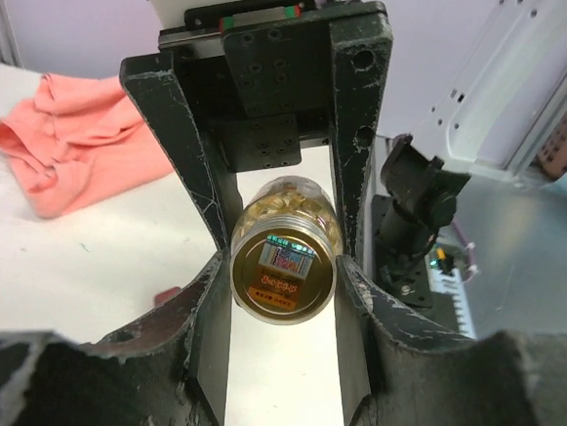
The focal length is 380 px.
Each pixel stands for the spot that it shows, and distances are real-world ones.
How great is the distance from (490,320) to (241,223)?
0.40m

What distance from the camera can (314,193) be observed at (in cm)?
17.1

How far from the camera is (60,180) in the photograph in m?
0.45

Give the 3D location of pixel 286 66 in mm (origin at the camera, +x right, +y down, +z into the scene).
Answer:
(1, -58, 150)

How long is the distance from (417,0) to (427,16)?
31 millimetres

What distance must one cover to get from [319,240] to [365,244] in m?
0.38

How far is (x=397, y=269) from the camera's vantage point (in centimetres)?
45.9

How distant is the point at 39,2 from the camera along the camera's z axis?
68.4 centimetres

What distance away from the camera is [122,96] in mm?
576

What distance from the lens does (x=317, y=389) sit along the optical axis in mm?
348

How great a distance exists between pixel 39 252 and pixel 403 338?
443 millimetres

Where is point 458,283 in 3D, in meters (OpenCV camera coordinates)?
(0.221, 0.090, 0.476)

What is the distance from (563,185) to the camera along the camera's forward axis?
658 mm

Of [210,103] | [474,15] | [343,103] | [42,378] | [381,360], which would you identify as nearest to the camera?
[42,378]

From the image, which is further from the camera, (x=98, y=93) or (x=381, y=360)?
(x=98, y=93)

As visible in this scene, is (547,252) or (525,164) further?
(525,164)

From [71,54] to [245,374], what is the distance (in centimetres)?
70.4

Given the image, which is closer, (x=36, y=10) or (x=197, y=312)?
(x=197, y=312)

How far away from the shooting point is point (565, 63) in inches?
23.69

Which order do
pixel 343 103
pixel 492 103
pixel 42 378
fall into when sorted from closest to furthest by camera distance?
pixel 42 378, pixel 343 103, pixel 492 103

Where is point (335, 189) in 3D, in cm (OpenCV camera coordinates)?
(2.4, -1.1, 17.3)

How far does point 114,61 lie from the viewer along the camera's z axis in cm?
72.9

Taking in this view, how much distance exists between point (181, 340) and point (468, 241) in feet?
1.77
